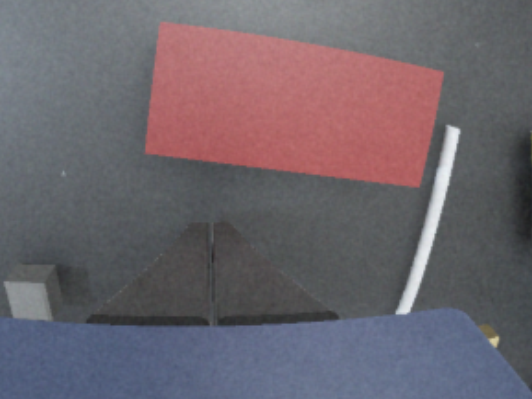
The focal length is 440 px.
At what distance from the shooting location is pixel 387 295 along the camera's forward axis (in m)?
0.194

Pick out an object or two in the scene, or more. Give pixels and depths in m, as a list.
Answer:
- block (289, 105): 0.125 m

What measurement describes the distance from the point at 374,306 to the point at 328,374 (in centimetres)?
14.5

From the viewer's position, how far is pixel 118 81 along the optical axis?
0.146 metres

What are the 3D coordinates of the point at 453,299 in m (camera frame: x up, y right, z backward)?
(-0.050, 0.093, -0.201)

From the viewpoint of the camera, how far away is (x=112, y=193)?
0.160 meters

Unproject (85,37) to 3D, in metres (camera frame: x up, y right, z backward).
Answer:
(0.057, -0.063, -0.139)

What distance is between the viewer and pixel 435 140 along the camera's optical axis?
171 mm

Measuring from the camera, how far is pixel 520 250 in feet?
0.653

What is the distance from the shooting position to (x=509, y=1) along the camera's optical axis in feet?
0.511

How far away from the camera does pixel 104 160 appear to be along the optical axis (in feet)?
0.510

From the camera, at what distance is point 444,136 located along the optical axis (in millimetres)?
169
